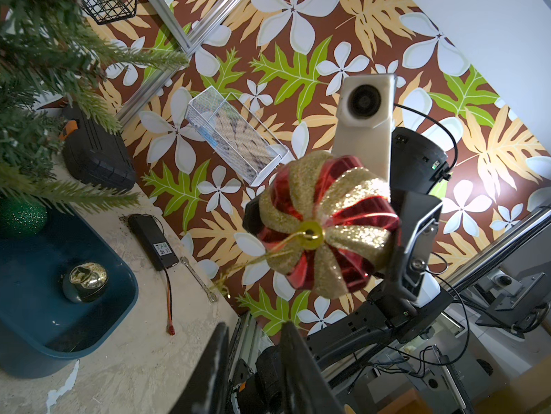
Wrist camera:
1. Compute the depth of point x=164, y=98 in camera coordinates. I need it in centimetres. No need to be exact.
The camera is 74 centimetres from point x=164, y=98.
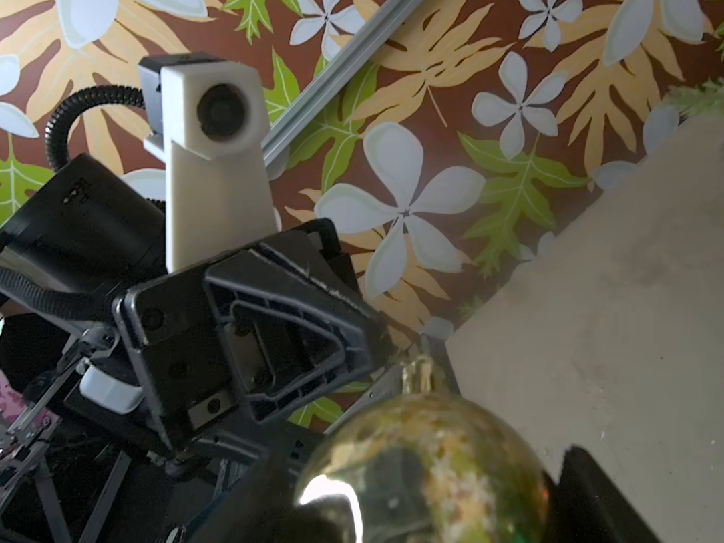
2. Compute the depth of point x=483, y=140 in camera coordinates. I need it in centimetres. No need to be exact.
The camera is 65 centimetres from point x=483, y=140.
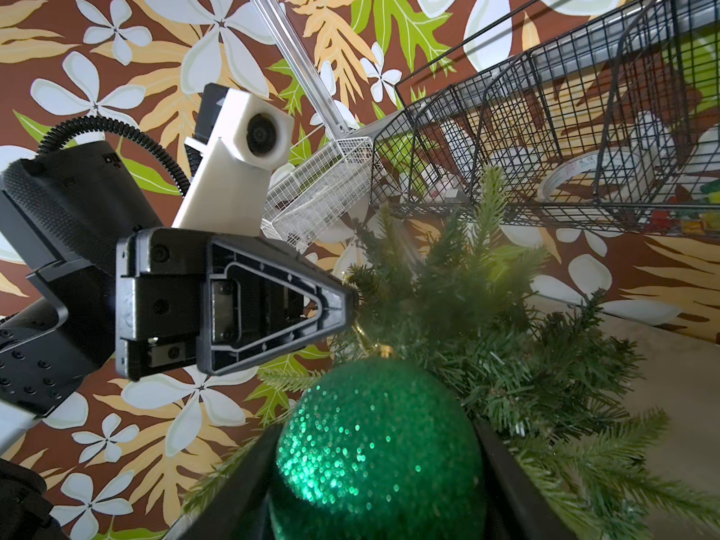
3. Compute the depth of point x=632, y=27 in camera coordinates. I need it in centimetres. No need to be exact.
The camera is 23 centimetres from point x=632, y=27.
